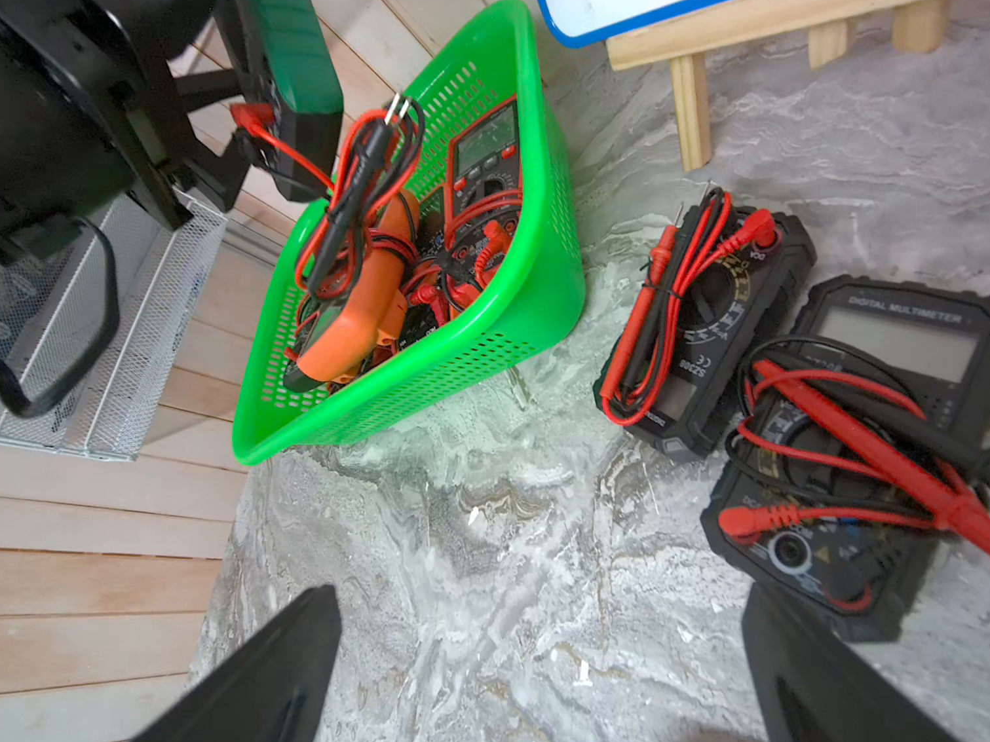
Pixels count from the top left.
Query: Does moving the black multimeter at [947, 339] to where the green basket at [524, 314] is mean moving it farther from the camera or closer to the camera?
Result: farther
Query: which way vertically in the image should the gripper go to move toward the black multimeter at [947, 339], down or up?
Result: up
Query: Picture the camera frozen in place: which way must the black multimeter at [947, 339] move to reach the horizontal centre of the image?
Result: left
Query: In the wrist camera image, does the green basket at [524, 314] need to be moved right or left to be at the black multimeter at [947, 339]?
Result: right
